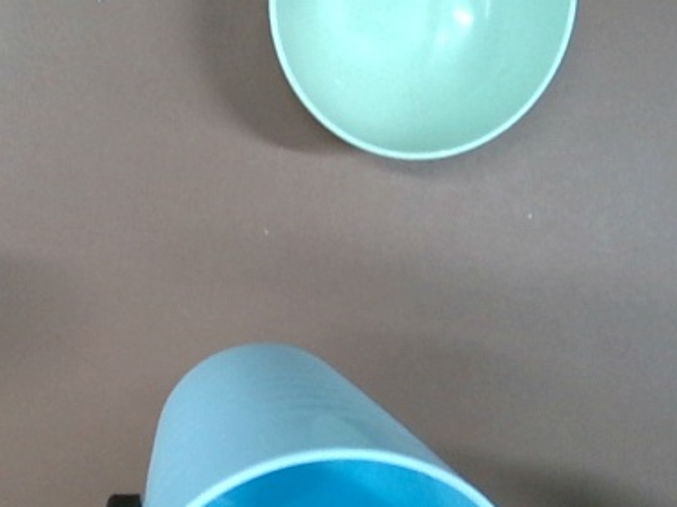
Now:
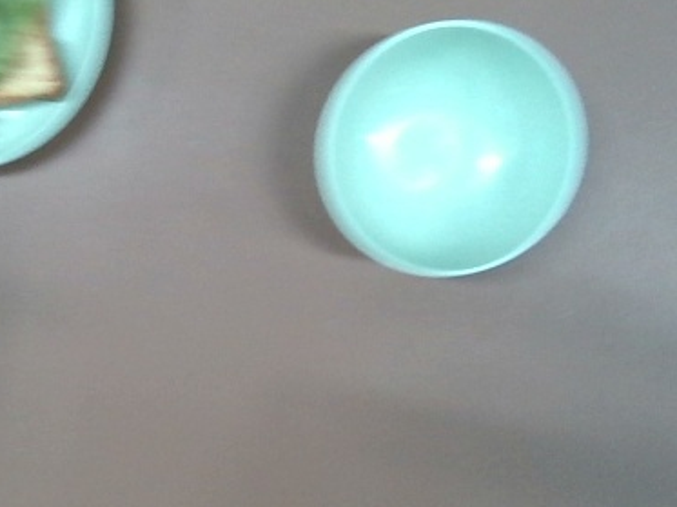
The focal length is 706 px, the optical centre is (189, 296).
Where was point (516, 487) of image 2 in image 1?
[480, 416]
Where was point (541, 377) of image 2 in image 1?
[509, 286]
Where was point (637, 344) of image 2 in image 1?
[611, 245]
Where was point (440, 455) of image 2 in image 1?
[397, 383]
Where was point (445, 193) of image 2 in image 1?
[409, 63]
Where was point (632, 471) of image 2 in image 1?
[601, 389]
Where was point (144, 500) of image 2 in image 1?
[43, 462]
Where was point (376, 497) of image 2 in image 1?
hidden
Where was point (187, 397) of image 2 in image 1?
[95, 329]
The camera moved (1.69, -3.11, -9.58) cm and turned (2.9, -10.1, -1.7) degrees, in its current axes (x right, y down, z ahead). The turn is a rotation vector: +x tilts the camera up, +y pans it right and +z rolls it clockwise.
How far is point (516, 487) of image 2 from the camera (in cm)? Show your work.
In image 1: (480, 416)
Lens distortion: small
Corrected for the turn = (480, 416) rotated by (-2.9, 10.1, 1.7) degrees = (638, 478)
Shift in x = 638 - 516 = 122 px
Pixels from centre = 638 - 189 = 449 px
Depth = (focal length · move right - pixels from centre · move ahead) / shift = (706 · 1.69 - 449 · (-9.58)) / 122 = (1193.14 - (-4301.42)) / 122 = 5494.56 / 122 = 45.0 cm
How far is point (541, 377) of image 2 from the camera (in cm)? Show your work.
In image 1: (509, 286)
Lens distortion: small
Corrected for the turn = (509, 286) rotated by (-2.9, 10.1, 1.7) degrees = (674, 335)
Shift in x = 674 - 541 = 133 px
Pixels from centre = 674 - 189 = 485 px
Depth = (focal length · move right - pixels from centre · move ahead) / shift = (706 · 1.69 - 485 · (-9.58)) / 133 = (1193.14 - (-4646.3)) / 133 = 5839.44 / 133 = 43.9 cm
